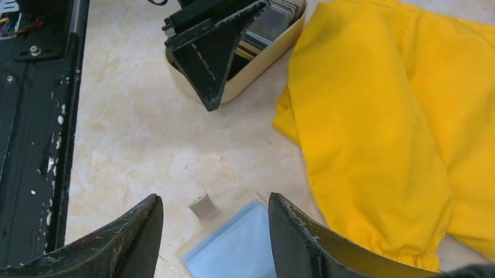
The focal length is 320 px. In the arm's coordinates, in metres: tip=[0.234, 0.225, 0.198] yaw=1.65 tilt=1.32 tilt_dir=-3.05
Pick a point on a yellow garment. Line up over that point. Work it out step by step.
Yellow garment: at (409, 104)
Where the gripper would land: (225, 259)
Offset right in the picture ≈ 0.175 m
Offset up in the picture ≈ 0.130 m
Picture right, in the arm's axes = (cos(yaw), sin(yaw)) = (cos(1.65), sin(1.65)) = (-0.079, 0.997)
Picture up, in the arm's axes = (-sin(yaw), cos(yaw)) = (-0.997, -0.079)
Move = offset right × picture right + offset up × picture up = 0.175 × (-0.079, 0.997) + 0.130 × (-0.997, -0.079) = (-0.143, 0.164) m
New position = tip + move = (0.234, 0.225) + (-0.143, 0.164) = (0.091, 0.389) m
Length of the move = √((-0.143)² + 0.164²) = 0.218 m
Lined up already (within 0.02 m)? 0.218 ≥ 0.02, so no
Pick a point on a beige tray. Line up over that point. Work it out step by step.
Beige tray: at (286, 39)
Where the gripper would land: (225, 259)
Offset right in the picture ≈ 0.072 m
Offset up in the picture ≈ 0.242 m
Picture right, in the arm's axes = (cos(yaw), sin(yaw)) = (cos(1.65), sin(1.65)) = (-0.079, 0.997)
Picture up, in the arm's axes = (-sin(yaw), cos(yaw)) = (-0.997, -0.079)
Move = offset right × picture right + offset up × picture up = 0.072 × (-0.079, 0.997) + 0.242 × (-0.997, -0.079) = (-0.247, 0.053) m
New position = tip + move = (0.234, 0.225) + (-0.247, 0.053) = (-0.013, 0.278) m
Length of the move = √((-0.247)² + 0.053²) = 0.253 m
Lined up already (within 0.02 m)? 0.253 ≥ 0.02, so no
